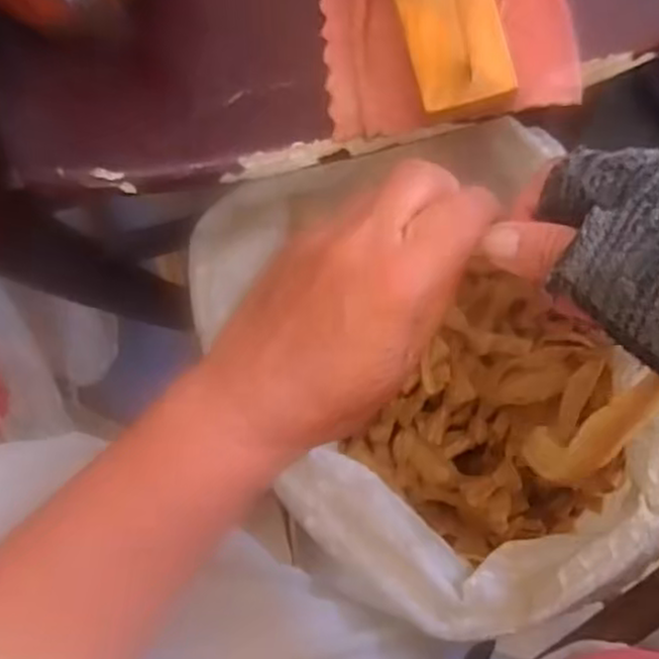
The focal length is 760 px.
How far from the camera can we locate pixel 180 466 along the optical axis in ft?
0.92

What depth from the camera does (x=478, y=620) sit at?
1.270 feet

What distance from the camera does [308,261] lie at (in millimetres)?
284

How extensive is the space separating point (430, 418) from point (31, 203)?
1.047 ft

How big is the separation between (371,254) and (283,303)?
0.126 ft

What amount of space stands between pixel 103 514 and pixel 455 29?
265 mm

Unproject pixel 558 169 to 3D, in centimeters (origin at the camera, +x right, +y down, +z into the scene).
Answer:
(8.7, -6.0, 27.8)

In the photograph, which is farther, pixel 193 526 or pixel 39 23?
pixel 39 23

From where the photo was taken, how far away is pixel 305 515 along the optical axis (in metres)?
0.41

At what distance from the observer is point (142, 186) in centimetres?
41.0

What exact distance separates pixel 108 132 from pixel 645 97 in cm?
60.3

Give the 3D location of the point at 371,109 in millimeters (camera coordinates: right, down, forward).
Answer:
(23, -108, 377)

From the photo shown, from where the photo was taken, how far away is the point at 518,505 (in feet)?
1.99

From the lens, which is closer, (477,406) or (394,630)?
(394,630)

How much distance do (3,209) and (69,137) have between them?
71mm

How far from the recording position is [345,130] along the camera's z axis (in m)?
0.39

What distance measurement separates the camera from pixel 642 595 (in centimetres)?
46.8

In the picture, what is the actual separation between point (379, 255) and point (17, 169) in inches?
9.21

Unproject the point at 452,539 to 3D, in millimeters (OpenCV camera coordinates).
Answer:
(105, 175, 620)

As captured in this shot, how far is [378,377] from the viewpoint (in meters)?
0.28

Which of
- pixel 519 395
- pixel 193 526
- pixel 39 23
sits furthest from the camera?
pixel 519 395

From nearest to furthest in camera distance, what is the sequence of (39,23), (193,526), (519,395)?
(193,526) → (39,23) → (519,395)
